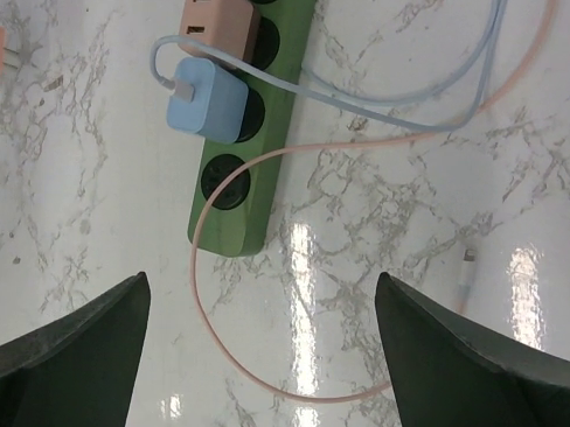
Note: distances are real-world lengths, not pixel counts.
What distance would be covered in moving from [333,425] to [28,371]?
264mm

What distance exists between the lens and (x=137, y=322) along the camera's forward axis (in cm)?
13.4

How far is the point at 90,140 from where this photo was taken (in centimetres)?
38.6

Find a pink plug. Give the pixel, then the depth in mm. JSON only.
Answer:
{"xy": [216, 14], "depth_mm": 250}

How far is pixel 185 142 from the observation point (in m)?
0.349

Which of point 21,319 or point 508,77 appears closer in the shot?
point 508,77

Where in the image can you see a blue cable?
(443, 126)

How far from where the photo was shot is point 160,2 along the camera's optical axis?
0.361m

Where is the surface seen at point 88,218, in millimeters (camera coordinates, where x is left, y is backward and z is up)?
(169, -385, -5)

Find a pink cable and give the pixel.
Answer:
(247, 375)

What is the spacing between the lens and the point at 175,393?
0.348 metres

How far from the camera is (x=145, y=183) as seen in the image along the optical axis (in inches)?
14.28

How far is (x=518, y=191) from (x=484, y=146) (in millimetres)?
32

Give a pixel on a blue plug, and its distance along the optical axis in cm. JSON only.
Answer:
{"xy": [204, 99], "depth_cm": 25.5}

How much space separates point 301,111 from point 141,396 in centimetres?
25.6

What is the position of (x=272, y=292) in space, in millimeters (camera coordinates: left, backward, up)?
(9, -319, -55)

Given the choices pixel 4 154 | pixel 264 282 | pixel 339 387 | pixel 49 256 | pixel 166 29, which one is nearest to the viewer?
pixel 339 387

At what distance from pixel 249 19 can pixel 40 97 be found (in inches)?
9.59

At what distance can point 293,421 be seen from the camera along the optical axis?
0.310m

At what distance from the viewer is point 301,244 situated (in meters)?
0.312

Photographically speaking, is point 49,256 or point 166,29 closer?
point 166,29

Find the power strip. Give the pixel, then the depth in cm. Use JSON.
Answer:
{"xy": [247, 175], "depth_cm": 29.2}
